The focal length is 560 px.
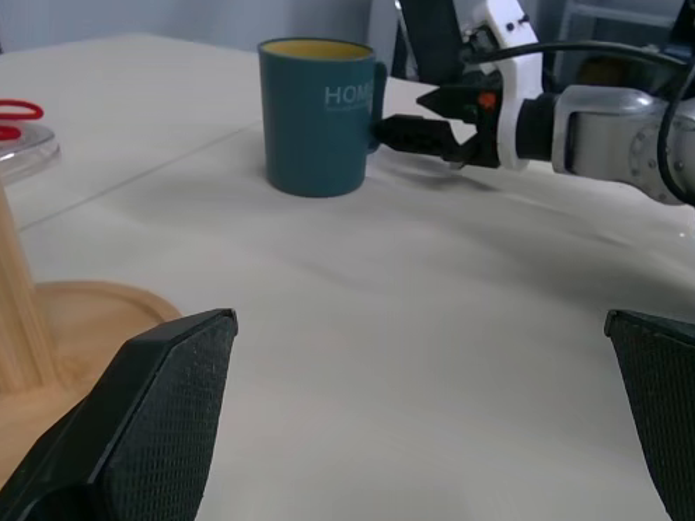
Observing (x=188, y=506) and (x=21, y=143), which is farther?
(x=21, y=143)

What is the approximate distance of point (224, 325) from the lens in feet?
0.32

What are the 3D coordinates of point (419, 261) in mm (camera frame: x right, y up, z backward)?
(44, -1, -338)

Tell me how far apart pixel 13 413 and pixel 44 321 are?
36 mm

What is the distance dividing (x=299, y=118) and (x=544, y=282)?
188mm

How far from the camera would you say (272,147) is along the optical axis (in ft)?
1.29

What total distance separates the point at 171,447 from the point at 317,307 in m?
0.22

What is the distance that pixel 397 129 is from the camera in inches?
16.43

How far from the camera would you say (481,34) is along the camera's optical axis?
37.3 cm

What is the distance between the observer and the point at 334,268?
0.33m

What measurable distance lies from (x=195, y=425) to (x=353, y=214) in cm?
31.4

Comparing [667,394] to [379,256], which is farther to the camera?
[379,256]

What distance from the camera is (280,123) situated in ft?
1.24

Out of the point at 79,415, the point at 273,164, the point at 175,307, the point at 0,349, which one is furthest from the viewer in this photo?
the point at 273,164

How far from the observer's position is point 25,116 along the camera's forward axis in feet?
1.49

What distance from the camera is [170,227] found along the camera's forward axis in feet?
1.17

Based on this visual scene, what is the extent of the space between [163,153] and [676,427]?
0.45 metres

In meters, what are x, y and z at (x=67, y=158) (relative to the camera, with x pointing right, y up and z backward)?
(-0.218, 0.079, -0.444)

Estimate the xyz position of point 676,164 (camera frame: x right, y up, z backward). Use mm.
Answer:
(192, 56, -315)

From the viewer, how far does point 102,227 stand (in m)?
0.35

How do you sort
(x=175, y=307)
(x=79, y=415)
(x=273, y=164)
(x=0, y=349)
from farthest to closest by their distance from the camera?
(x=273, y=164) > (x=175, y=307) > (x=0, y=349) > (x=79, y=415)

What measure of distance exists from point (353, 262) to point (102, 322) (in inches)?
5.63

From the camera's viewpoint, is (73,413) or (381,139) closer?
(73,413)
